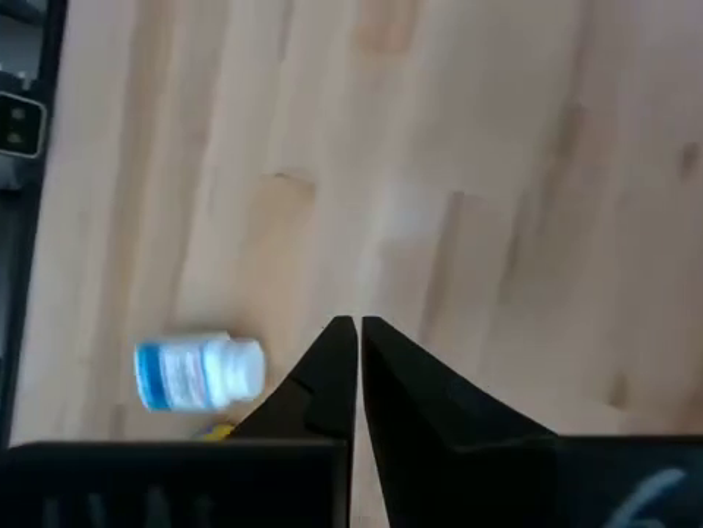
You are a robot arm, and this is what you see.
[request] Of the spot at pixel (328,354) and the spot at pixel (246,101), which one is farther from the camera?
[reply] spot at pixel (246,101)
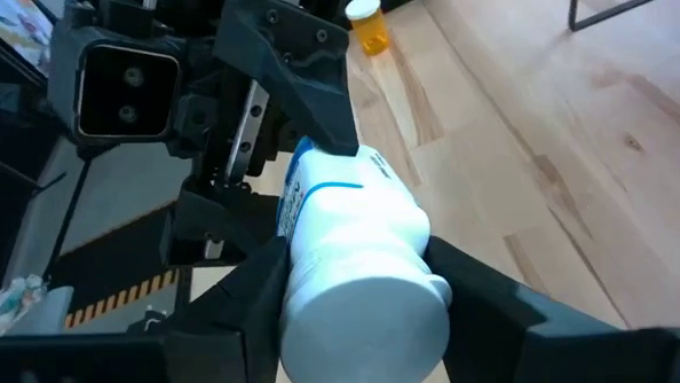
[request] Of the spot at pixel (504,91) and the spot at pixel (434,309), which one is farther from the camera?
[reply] spot at pixel (504,91)
